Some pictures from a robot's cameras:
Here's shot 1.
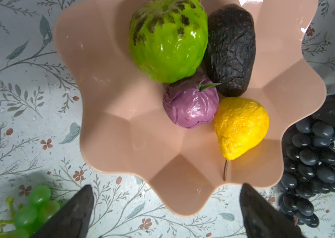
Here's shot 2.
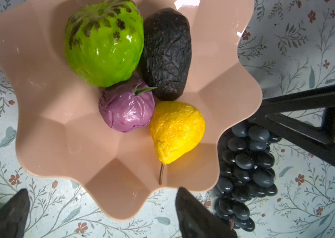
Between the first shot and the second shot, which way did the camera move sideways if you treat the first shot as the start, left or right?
right
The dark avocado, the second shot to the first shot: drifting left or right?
right
